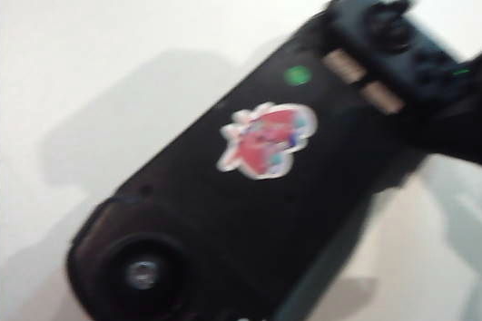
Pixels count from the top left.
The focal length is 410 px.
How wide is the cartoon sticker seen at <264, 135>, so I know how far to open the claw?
I'd put it at 1.5 inches.
